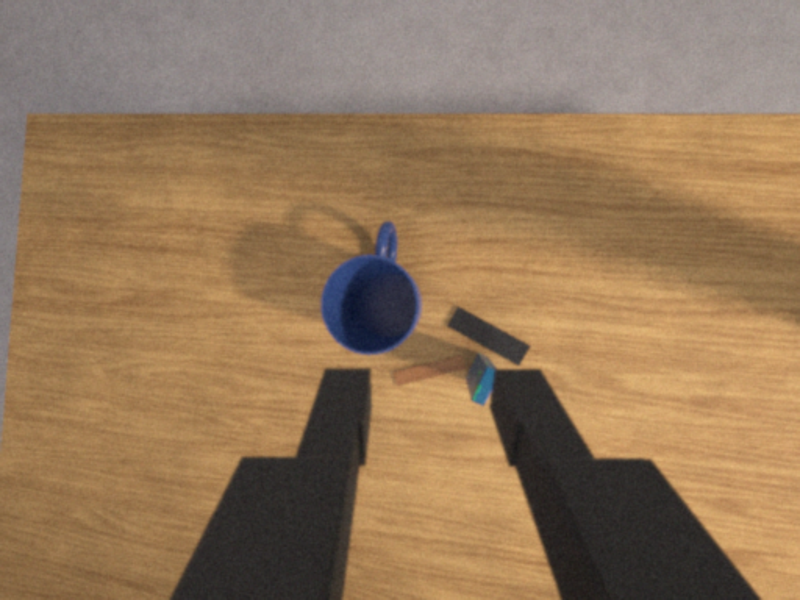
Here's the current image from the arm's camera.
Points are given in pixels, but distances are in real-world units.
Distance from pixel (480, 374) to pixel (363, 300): 14.5 centimetres
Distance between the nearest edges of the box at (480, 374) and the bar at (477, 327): 0.7 centimetres
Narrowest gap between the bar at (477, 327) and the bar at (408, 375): 1.8 centimetres
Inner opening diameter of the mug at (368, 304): 7.5 centimetres
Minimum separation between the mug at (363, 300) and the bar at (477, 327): 2.9 centimetres
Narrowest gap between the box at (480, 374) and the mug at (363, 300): 6.4 centimetres
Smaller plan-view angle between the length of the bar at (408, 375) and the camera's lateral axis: 15°
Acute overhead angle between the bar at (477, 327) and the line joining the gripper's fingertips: 29°
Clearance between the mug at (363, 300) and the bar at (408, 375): 3.4 centimetres
